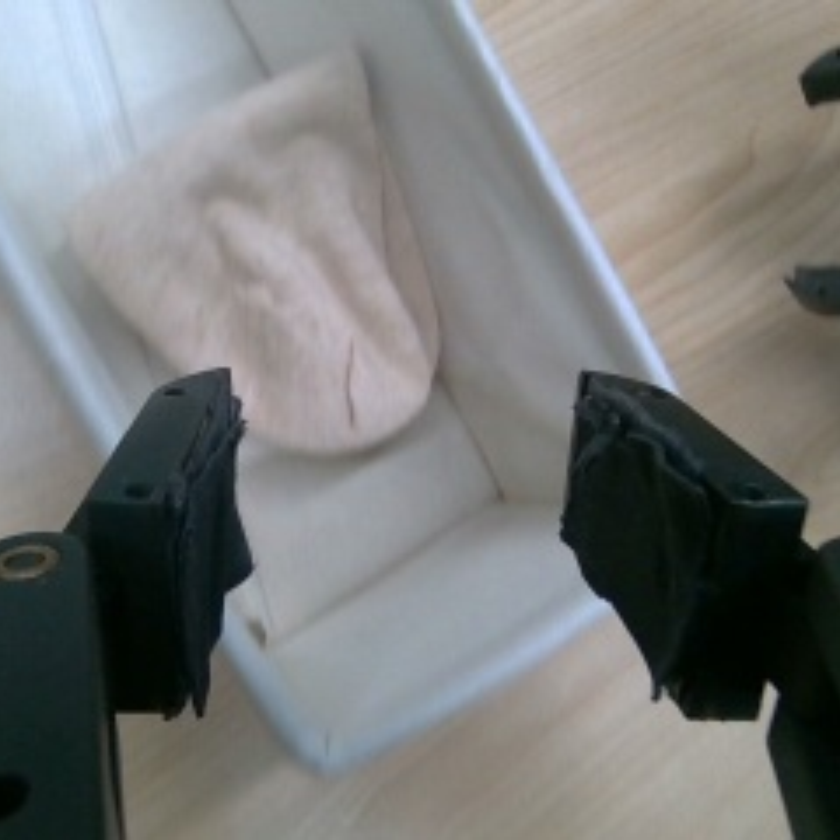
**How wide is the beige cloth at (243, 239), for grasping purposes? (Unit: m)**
I'd estimate 0.079 metres.

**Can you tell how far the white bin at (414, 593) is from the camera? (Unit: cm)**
20.9 centimetres from the camera.

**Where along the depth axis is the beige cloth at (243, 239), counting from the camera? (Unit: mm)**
Looks like 195 millimetres.

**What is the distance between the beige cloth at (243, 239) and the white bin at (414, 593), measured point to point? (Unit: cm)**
I get 10.5 centimetres.

